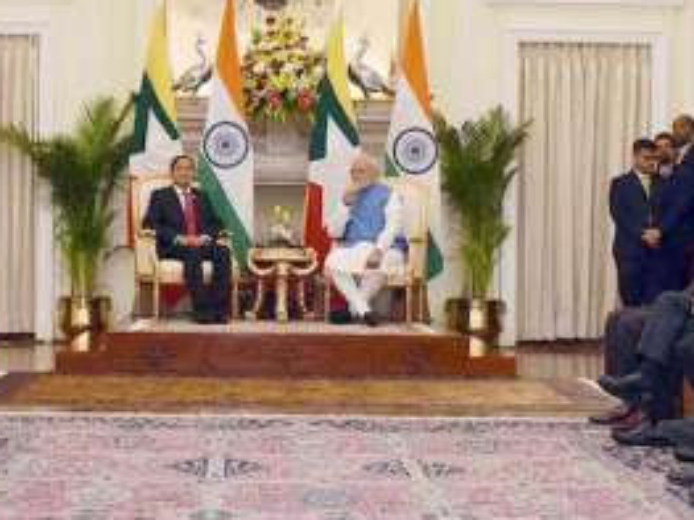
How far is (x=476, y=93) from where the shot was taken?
12.8 metres

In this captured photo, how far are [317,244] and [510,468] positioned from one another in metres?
4.89

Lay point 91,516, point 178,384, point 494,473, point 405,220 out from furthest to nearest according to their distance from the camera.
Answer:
point 405,220, point 178,384, point 494,473, point 91,516

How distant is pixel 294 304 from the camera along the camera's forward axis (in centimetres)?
1179

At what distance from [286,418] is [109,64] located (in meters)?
5.24

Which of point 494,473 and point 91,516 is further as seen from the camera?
point 494,473

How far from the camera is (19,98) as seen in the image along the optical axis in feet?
41.5

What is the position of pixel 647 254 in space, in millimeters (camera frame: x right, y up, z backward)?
(2041, 37, -11393)

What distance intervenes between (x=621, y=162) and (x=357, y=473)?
6.93 meters

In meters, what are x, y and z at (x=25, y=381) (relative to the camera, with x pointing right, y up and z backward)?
(-1.90, -0.71, -9.84)

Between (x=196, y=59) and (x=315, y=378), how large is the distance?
3659 millimetres

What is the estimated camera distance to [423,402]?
8.84 meters

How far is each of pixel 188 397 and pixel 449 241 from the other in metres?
4.35

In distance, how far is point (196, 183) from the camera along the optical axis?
1155 centimetres

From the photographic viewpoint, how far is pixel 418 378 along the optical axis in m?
10.1

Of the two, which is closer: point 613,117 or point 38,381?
point 38,381

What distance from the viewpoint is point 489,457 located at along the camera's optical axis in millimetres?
7011

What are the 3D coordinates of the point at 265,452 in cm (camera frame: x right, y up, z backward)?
(-34, -81, -705)

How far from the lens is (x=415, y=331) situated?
34.5 feet

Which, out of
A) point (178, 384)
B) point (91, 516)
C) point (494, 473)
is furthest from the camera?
point (178, 384)

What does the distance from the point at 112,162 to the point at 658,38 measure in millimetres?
4288

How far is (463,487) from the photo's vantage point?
6.27m
